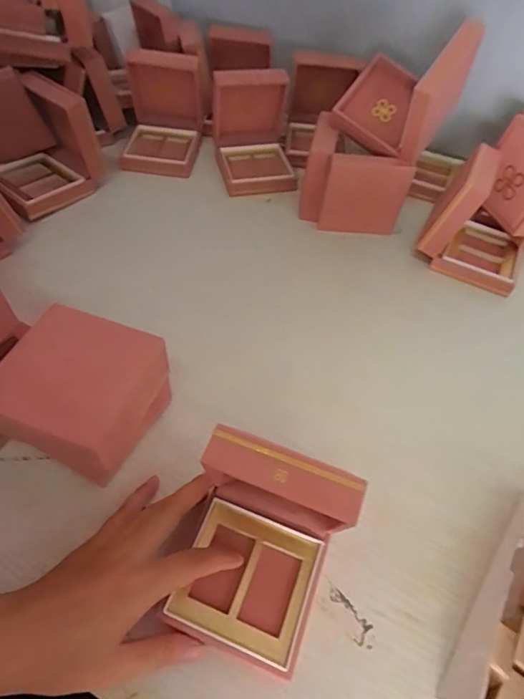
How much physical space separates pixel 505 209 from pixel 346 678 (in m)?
0.468

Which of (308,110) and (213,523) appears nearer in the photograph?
(213,523)

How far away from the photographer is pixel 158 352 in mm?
296

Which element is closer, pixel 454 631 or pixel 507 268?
pixel 454 631

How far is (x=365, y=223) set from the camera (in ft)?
1.684

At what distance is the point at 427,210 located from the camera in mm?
530

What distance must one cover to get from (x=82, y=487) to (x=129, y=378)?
0.108 meters

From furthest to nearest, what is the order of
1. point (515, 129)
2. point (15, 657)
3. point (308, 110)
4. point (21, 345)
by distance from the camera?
point (308, 110)
point (515, 129)
point (21, 345)
point (15, 657)

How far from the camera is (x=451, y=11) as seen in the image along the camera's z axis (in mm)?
512

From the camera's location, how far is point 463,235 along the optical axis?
1.686ft

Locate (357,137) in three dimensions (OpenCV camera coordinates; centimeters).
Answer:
(10.7, -23.6, 48.7)

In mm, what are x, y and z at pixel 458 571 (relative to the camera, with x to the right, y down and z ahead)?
(140, 158, 310)

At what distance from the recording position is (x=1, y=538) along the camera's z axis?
30.7 cm

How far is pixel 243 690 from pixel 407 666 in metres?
0.105

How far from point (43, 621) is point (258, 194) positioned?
1.545 feet

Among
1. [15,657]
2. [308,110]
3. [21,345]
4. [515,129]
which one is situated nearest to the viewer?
[15,657]

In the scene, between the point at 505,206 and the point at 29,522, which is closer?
the point at 29,522

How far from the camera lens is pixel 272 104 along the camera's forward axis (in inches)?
21.45

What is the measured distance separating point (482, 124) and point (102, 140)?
0.504 m

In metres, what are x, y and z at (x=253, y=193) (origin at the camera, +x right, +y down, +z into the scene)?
(-0.011, -0.194, 0.541)

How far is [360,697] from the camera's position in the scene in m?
0.268

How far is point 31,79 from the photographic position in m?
0.464

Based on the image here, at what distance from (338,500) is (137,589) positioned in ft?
0.413
